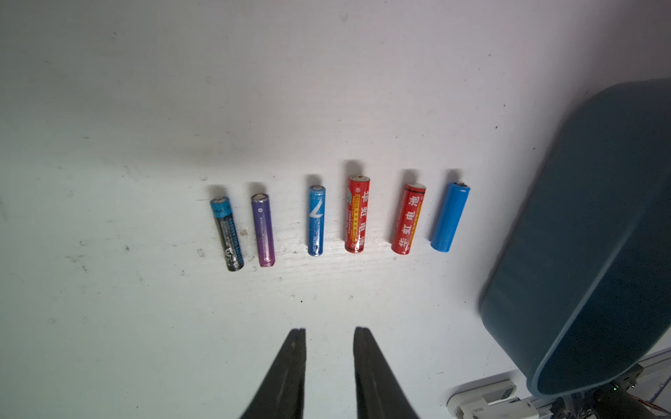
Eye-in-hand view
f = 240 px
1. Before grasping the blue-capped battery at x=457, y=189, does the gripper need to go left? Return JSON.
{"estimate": false}
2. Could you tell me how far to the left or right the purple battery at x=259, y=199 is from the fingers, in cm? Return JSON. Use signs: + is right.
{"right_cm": -4.1}
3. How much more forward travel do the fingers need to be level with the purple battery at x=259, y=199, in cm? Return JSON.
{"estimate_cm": 5.6}
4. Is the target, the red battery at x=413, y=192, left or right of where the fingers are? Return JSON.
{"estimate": "right"}
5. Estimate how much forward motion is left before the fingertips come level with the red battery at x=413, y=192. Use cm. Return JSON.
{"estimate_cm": 7.7}
